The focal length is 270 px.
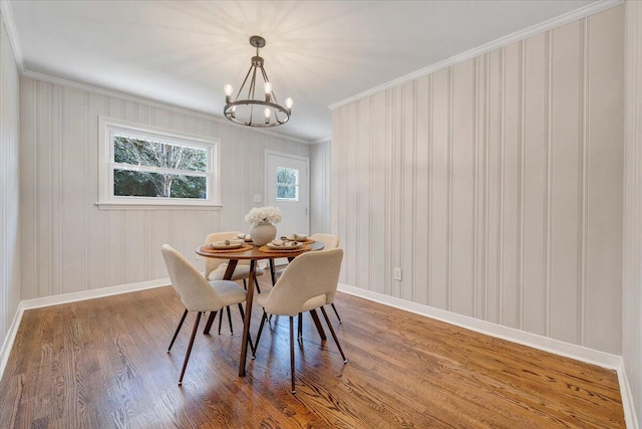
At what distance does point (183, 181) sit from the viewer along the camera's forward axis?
382 cm

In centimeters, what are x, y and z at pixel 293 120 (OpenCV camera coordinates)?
(-42, -143, 413)

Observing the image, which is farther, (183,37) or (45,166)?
(45,166)

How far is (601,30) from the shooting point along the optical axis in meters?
1.79

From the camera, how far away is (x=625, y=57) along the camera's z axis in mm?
1684

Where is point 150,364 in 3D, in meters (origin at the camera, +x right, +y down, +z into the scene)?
(-1.13, 0.99, 1.81)

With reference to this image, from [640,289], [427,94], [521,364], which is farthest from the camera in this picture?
[427,94]

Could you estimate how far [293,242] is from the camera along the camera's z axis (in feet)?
6.84

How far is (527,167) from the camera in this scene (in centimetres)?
208

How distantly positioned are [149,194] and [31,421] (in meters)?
2.67

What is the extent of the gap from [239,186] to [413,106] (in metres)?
2.81

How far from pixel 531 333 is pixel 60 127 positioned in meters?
4.79

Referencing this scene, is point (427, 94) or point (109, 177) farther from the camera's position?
point (109, 177)

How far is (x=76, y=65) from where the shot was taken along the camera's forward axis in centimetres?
258

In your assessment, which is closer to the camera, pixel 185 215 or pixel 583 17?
pixel 583 17

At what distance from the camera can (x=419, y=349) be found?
203 cm

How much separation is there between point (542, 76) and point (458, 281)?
1718 millimetres

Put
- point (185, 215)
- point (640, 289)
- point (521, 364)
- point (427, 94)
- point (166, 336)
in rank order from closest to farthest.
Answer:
point (640, 289) → point (521, 364) → point (166, 336) → point (427, 94) → point (185, 215)

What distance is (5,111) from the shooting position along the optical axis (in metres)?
1.96

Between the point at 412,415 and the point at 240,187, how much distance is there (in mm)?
3730

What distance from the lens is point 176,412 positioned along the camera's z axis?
139 cm

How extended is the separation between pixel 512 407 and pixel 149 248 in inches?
151

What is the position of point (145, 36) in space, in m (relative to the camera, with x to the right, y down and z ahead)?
(-1.37, -1.39, 2.14)
